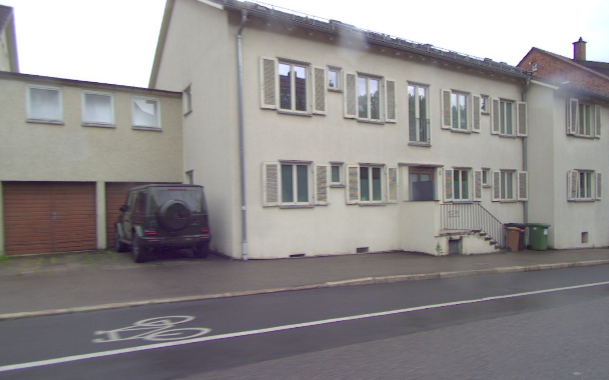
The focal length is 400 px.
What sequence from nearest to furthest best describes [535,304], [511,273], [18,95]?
[511,273], [18,95], [535,304]

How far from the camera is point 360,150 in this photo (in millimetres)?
13273

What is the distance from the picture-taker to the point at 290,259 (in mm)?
11650

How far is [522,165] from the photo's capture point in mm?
18114

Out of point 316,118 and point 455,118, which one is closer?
point 316,118

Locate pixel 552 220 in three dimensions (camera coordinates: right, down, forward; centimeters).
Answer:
(1021, 123, 1735)

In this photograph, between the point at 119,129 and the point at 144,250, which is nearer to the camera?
the point at 144,250

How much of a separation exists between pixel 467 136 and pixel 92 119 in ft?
45.4

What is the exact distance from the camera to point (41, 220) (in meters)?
12.2

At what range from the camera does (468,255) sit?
1392 cm

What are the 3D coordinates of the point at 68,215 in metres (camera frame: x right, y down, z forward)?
(-7.77, 0.79, 12.56)

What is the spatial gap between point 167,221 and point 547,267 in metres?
10.4

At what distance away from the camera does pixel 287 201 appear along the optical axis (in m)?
11.6

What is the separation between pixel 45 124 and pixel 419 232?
12.4 m

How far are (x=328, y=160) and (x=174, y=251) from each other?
5.33 meters

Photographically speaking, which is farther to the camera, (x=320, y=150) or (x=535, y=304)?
(x=535, y=304)

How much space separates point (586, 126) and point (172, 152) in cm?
1815

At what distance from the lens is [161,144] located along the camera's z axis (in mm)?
14129

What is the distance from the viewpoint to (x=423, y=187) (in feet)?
44.4

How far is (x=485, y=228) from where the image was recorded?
16.9 meters

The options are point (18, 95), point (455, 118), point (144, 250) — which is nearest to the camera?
point (144, 250)

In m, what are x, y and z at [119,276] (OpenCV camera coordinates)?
(-3.54, 1.57, 7.31)

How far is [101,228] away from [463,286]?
11089mm
